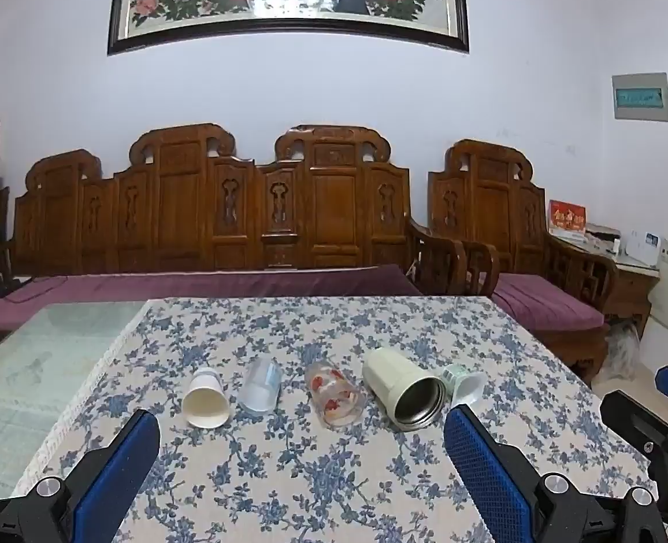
[request] Judge whether pixel (465, 109) lies more than 0.68 m away from the camera. Answer in JSON.
[reply] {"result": true}
[request] How far away does pixel (368, 95) sit from the point where this was shot? In m, please. Answer in JSON.
[reply] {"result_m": 1.53}
[request] Given pixel (269, 459) and pixel (266, 292), return the one farther from the camera. Answer in JSON.
[reply] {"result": "pixel (266, 292)"}
[request] distance camera pixel (93, 399)
In m, please. Answer in JSON.
[reply] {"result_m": 0.47}
[request] camera to pixel (150, 59) distance pls
In m, please. Answer in JSON.
[reply] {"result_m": 1.35}
[request] Estimate how far from the lens pixel (367, 14) is. In m, please. Answer in JSON.
[reply] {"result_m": 1.41}
